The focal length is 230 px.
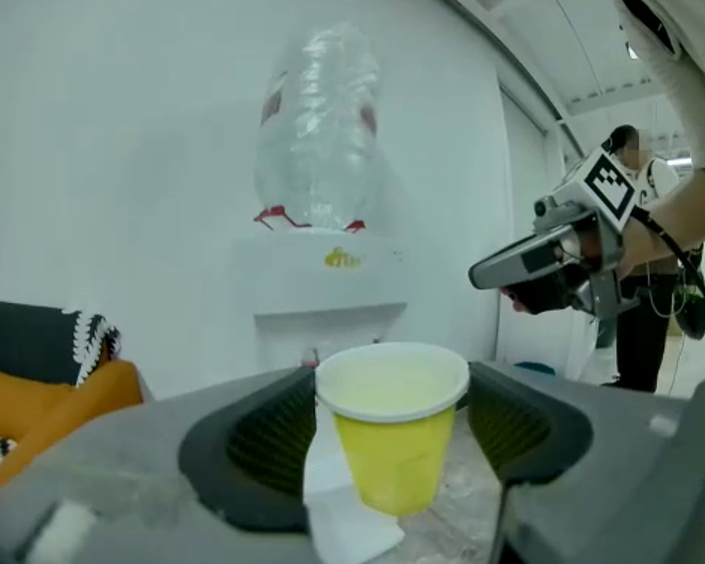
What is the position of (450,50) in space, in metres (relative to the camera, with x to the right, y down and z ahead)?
(0.600, -1.497, 0.925)

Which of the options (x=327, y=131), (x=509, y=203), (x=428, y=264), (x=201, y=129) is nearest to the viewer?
(x=327, y=131)

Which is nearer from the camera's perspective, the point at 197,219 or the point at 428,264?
the point at 197,219

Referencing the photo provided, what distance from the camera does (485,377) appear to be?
9.7 cm

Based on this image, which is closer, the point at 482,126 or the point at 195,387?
the point at 195,387

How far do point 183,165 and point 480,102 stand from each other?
166.3 cm

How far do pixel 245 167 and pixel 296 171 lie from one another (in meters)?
0.35

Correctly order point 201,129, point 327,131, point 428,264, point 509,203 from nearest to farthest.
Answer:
point 327,131, point 201,129, point 428,264, point 509,203

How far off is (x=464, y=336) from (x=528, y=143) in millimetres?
2224

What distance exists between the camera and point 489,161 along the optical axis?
1.10 m

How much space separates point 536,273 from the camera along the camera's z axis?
0.553ft

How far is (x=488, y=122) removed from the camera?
1093 millimetres

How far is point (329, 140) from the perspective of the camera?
1.121ft

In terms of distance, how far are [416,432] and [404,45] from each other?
1.48 meters

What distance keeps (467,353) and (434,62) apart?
163.3cm

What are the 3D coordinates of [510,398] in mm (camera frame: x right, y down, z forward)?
(62, 50, 76)

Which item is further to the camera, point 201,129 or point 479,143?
point 479,143

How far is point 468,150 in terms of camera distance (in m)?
1.00

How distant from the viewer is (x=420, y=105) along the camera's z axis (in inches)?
33.29

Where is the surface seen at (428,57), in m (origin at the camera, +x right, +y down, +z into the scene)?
(0.390, -1.245, 0.850)

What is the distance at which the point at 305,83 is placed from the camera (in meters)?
0.33

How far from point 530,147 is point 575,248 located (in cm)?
262.2

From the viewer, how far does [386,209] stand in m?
0.80
